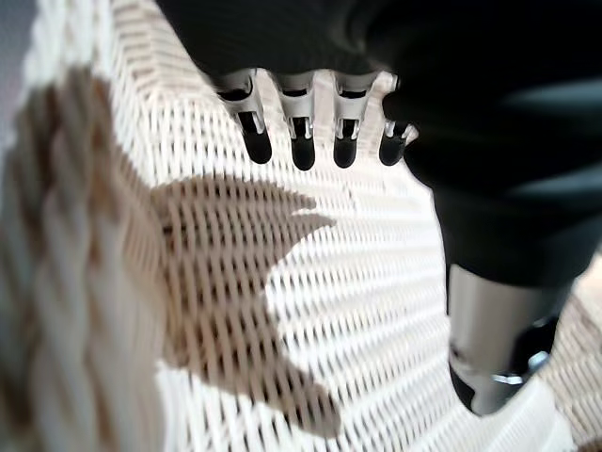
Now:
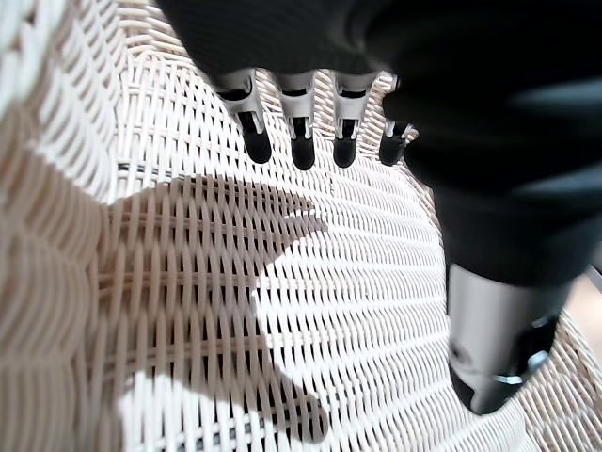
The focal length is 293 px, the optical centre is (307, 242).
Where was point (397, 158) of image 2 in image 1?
on the gripper
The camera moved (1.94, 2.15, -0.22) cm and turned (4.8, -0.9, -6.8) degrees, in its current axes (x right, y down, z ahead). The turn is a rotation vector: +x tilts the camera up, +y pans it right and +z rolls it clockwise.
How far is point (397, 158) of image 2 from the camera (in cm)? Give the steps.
Match in image 1: it moves with the camera, so can't triangulate
Estimated depth ≈ 16.2 cm
